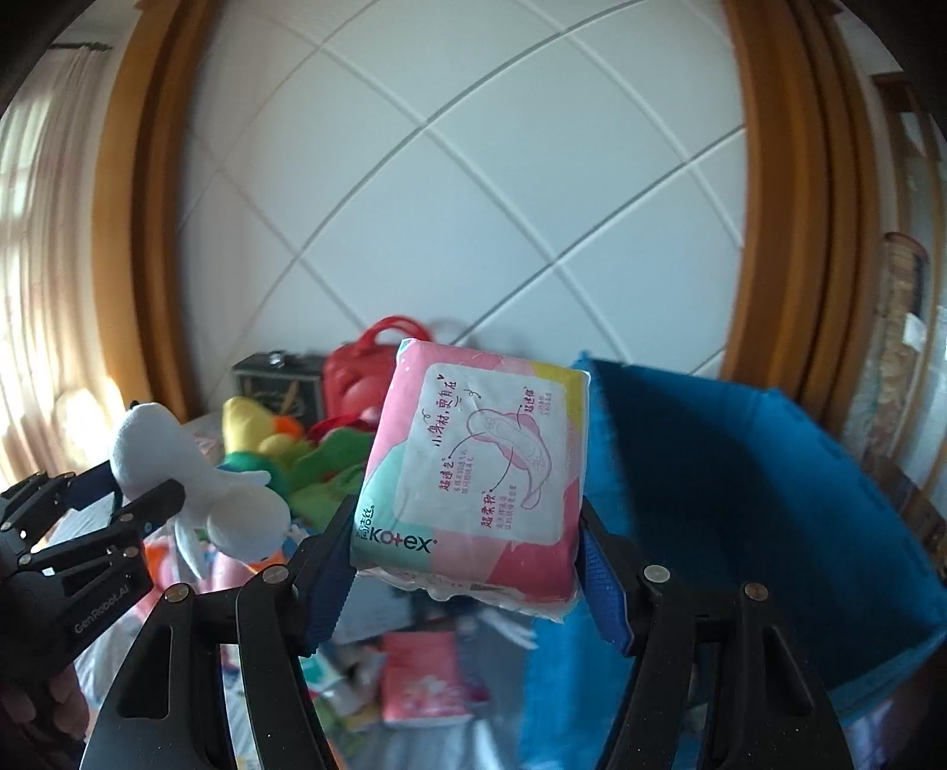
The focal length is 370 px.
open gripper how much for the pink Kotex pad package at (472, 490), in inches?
About 2.7 in.
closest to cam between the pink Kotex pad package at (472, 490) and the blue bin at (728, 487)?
The pink Kotex pad package.
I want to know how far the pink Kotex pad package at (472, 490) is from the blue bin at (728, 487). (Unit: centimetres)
About 69.5 cm.
